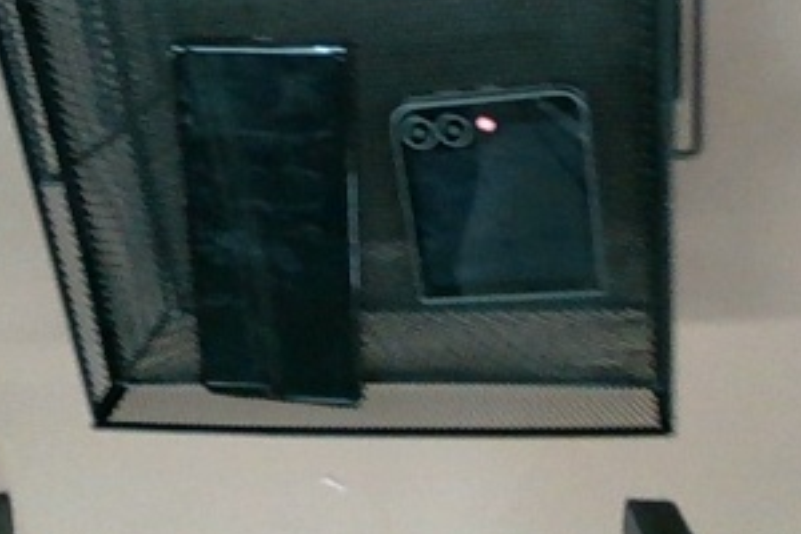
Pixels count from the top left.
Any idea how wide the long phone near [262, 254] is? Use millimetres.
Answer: 68 mm
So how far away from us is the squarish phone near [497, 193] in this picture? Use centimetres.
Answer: 38.7 cm
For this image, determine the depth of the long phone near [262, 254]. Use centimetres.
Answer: 41.6 cm
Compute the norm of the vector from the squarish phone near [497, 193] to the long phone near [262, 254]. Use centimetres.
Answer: 9.9 cm
